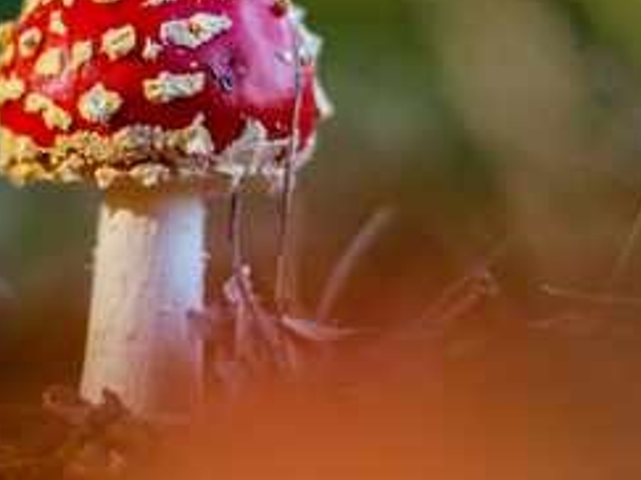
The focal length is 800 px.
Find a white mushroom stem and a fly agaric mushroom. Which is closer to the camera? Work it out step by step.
White mushroom stem: pixel (146, 299), depth: about 18.2 cm
Fly agaric mushroom: pixel (151, 130), depth: about 16.0 cm
Depths: 16.0 < 18.2
Answer: fly agaric mushroom
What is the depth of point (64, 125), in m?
0.163
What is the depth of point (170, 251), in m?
0.183
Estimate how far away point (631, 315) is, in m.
0.128
